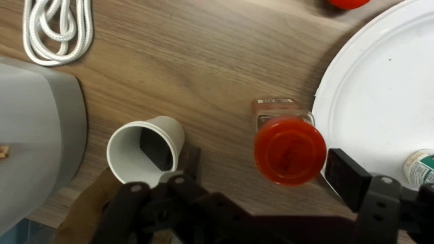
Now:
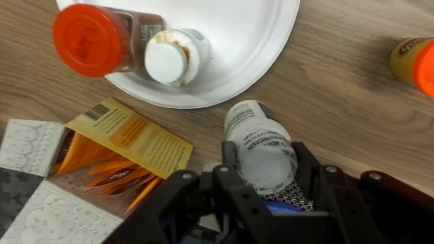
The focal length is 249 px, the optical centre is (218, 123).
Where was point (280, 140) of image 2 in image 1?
out of view
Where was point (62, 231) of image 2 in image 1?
out of view
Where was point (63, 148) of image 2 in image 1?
out of view
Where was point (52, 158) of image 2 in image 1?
out of view
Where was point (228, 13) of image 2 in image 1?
out of view
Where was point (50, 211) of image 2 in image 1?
out of view
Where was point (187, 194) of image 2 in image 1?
on the gripper
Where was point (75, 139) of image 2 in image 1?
out of view
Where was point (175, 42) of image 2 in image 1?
out of view
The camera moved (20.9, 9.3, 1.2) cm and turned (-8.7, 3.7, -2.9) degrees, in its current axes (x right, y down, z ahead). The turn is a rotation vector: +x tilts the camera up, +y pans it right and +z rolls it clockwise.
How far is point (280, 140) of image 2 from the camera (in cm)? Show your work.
Same point in image 1: out of view, so can't triangulate
Depth ≈ 15.7 cm
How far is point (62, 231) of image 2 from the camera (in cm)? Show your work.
Same point in image 1: out of view, so can't triangulate
Depth ≈ 23.9 cm
